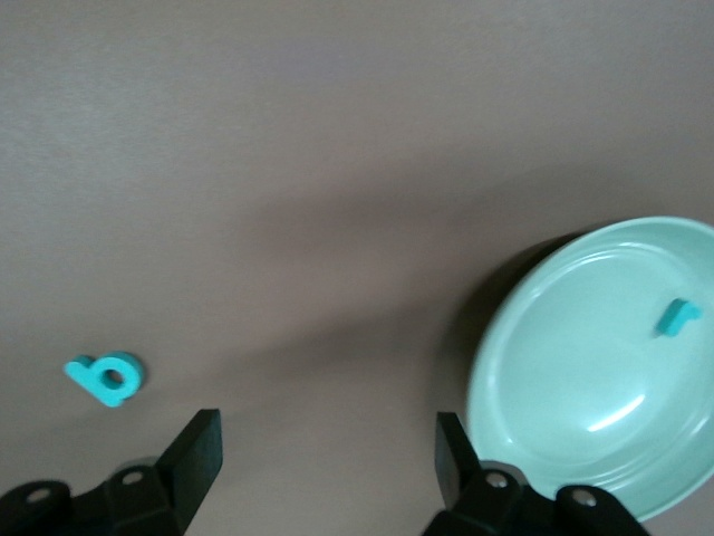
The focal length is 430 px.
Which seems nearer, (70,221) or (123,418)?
(70,221)

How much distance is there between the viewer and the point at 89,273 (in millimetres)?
210

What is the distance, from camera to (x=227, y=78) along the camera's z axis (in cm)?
20.1

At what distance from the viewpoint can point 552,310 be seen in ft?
0.823

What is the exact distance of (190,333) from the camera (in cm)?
22.4

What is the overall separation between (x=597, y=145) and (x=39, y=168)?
0.284 meters

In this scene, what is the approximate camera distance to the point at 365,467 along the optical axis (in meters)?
0.259

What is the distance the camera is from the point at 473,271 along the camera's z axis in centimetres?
24.3

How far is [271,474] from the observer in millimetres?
250

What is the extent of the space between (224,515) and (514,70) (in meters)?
0.296

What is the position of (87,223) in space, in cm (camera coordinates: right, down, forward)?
(-13.0, -2.2, 20.5)

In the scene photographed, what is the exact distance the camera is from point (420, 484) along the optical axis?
0.268m

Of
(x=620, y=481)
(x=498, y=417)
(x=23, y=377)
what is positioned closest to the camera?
(x=23, y=377)

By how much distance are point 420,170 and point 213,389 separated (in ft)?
0.528

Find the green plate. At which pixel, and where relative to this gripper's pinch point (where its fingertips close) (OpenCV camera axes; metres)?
[536, 369], offset (0.116, 0.000, 0.094)

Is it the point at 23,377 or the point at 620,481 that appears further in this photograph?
the point at 620,481

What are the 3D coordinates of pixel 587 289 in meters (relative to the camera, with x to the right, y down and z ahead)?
(0.134, 0.012, 0.252)

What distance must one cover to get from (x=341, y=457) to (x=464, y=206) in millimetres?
162
